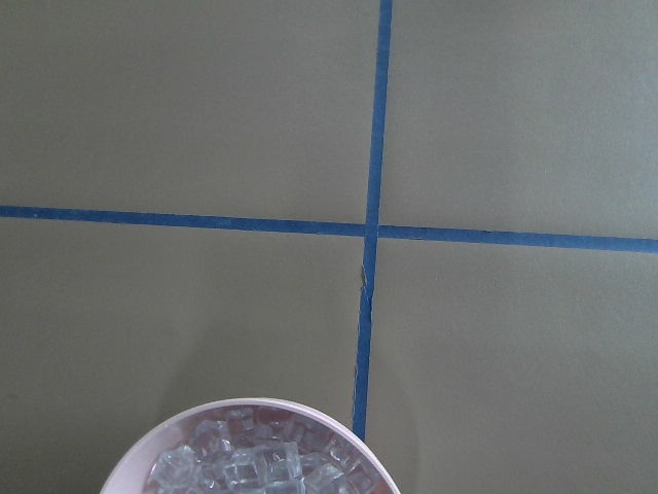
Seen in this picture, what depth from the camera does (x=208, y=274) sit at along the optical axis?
392 mm

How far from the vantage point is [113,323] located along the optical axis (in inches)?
15.57

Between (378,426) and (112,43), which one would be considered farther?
(112,43)

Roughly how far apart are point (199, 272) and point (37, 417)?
182 millimetres

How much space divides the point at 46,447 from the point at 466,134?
1.404ft

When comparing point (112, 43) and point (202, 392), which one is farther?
point (112, 43)

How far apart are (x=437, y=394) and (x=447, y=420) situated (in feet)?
0.067

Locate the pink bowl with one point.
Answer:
(257, 406)

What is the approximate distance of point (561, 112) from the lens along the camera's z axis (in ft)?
1.233

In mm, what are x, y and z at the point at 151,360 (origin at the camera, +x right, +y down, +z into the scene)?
(-146, 94, 389)

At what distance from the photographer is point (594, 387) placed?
35.4 centimetres

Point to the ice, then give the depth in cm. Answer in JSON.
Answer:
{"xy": [251, 463], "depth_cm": 31.5}

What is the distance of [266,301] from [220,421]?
0.320 ft

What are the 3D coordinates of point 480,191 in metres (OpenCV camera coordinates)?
(0.119, -0.042, 0.376)

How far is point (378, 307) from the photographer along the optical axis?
37.5 centimetres

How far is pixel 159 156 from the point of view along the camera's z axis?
1.331 ft

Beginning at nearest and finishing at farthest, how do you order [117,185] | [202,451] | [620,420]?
1. [202,451]
2. [620,420]
3. [117,185]

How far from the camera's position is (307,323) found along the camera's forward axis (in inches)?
14.94

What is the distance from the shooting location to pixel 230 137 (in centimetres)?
40.1
